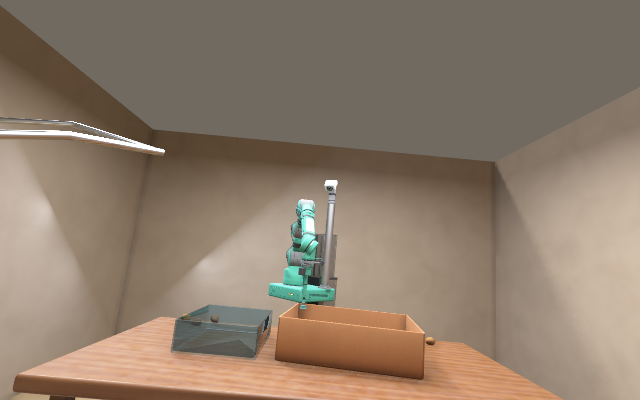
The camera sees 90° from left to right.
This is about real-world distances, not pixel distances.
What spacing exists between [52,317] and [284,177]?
2.29 m

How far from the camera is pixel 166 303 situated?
10.893 feet

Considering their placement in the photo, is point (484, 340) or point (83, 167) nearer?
point (83, 167)

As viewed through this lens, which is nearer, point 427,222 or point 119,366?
point 119,366

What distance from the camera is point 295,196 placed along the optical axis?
3.56 meters

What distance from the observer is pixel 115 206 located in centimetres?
308.3

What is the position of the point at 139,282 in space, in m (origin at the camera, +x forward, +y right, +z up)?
(3.348, -1.873, -0.856)

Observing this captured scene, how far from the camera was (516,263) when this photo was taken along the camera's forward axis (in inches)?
123.56

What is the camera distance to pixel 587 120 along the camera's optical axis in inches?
96.59

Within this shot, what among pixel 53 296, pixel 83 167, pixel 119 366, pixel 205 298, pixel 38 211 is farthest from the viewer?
pixel 205 298

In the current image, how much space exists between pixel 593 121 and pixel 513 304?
176.1cm

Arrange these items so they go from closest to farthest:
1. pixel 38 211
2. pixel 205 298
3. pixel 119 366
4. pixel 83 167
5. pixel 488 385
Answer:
pixel 119 366
pixel 488 385
pixel 38 211
pixel 83 167
pixel 205 298

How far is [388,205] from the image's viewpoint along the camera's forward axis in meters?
3.57

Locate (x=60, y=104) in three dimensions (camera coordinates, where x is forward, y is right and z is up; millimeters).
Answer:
(2330, -1874, 690)

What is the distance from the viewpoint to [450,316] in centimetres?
338.1

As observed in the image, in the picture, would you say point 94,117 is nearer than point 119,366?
No

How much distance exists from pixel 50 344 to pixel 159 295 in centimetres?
97.3

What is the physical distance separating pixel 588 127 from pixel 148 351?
3141mm

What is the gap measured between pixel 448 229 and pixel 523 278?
828 mm

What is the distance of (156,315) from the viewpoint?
329.7cm

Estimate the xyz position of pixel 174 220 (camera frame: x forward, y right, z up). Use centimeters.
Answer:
(347.0, -156.4, -22.0)

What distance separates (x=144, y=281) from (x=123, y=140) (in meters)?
2.26

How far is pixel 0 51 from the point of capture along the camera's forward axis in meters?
1.87
